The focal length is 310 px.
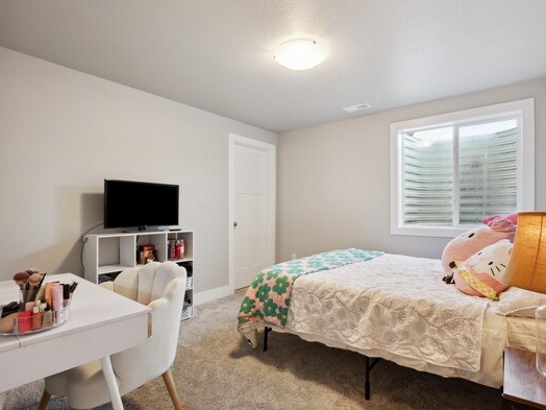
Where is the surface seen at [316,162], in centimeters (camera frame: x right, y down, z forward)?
(65, -63, 460)

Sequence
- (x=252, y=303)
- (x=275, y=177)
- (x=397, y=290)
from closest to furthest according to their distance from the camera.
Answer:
(x=397, y=290) → (x=252, y=303) → (x=275, y=177)

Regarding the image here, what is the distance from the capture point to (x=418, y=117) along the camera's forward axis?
365 cm

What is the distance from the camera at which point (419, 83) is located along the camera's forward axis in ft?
10.00

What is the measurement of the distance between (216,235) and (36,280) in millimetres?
2874

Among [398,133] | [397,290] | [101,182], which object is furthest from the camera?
[398,133]

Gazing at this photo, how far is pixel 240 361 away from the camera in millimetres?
2429

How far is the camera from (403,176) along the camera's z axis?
385 cm

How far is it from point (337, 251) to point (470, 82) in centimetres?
220

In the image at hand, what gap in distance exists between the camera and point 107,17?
6.94 feet

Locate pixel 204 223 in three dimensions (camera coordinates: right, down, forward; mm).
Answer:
(-858, 239, 3999)

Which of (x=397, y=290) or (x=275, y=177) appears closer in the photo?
(x=397, y=290)

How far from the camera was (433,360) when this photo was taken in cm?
172

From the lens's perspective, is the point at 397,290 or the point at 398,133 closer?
the point at 397,290

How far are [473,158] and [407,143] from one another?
2.48ft

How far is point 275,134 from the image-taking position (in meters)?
5.05

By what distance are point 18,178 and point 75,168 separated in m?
0.42

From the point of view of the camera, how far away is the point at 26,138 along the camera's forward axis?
105 inches

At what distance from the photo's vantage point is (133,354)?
1.46 metres

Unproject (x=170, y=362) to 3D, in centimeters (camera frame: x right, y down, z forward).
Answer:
(-53, 82, 164)

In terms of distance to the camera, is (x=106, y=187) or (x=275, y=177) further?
(x=275, y=177)

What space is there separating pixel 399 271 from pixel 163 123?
2.93m

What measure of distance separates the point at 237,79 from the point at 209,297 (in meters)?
2.63
